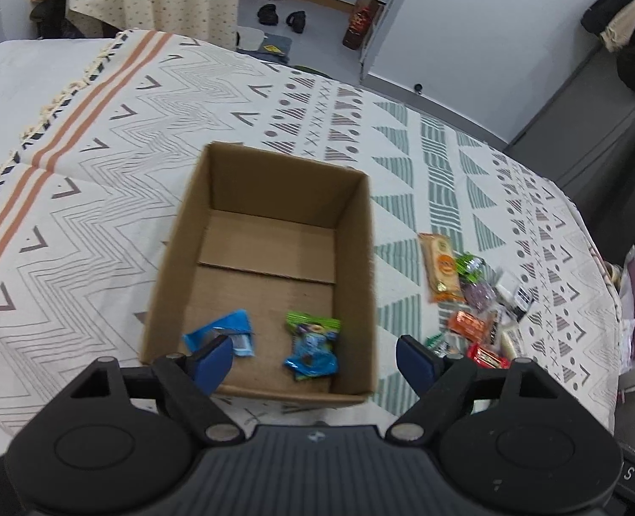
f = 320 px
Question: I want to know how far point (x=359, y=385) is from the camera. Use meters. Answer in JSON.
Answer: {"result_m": 0.210}

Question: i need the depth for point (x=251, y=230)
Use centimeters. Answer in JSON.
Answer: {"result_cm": 33.2}

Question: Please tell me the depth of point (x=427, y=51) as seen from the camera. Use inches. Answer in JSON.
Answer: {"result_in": 46.3}

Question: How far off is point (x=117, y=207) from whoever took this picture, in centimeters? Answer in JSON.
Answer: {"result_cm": 30.6}

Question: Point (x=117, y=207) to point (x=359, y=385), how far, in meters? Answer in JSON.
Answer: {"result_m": 0.314}

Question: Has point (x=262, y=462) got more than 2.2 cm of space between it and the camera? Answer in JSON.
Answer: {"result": true}

